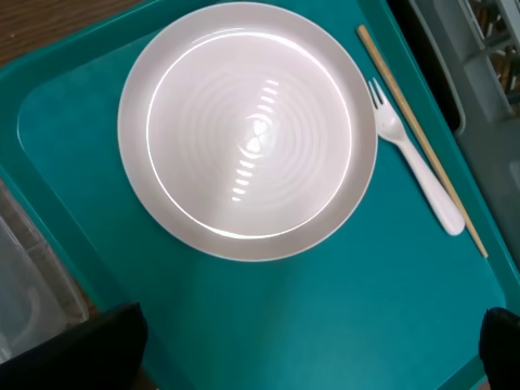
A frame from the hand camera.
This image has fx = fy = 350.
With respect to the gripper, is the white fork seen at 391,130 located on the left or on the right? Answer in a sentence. From the hand's current position, the white fork seen at 391,130 is to the right.
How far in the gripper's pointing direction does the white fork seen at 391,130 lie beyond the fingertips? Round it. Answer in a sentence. Counting only the direction the gripper points, the white fork seen at 391,130 is ahead of the jaw tips by 0.22 metres.
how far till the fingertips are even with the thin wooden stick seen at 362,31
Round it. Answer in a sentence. The gripper's remaining advance to be level with the thin wooden stick seen at 362,31 is 0.25 metres.
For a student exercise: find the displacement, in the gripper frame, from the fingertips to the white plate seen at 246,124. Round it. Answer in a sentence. Relative to the jaws and in their own frame, the white plate seen at 246,124 is 0.05 metres left, 0.00 metres up and 0.19 metres forward.
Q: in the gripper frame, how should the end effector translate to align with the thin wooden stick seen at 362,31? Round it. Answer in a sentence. Aligning the claw with the thin wooden stick seen at 362,31 in the gripper frame takes 0.04 metres right and 0.07 metres up.
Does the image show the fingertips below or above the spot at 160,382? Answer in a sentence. In the image, the fingertips are above the spot at 160,382.
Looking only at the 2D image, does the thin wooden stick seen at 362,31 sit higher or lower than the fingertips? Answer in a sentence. The thin wooden stick seen at 362,31 is higher in the 2D image.
